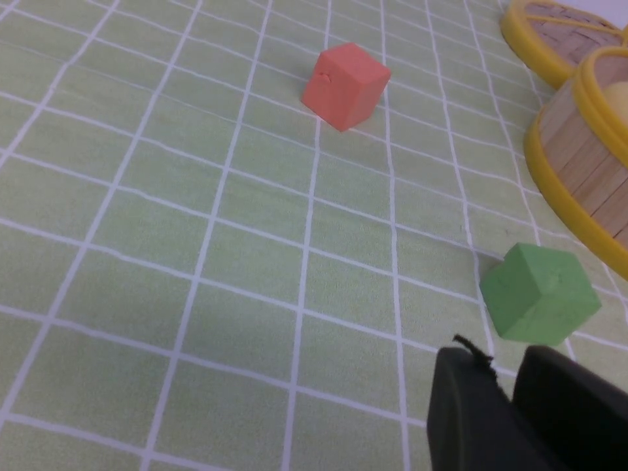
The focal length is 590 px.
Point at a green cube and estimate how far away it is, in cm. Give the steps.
Location: (538, 302)
Edge pixels: (495, 328), (578, 260)
Apparent size = √((578 - 495)² + (328 - 260)²) = 107 px
Real size ≈ 5.2 cm
Distance = focal length × real size / apparent size = 590 × 5.2 / 107 = 28.7 cm
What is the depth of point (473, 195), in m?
0.37
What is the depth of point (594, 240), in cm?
36.6
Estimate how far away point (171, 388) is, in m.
0.22
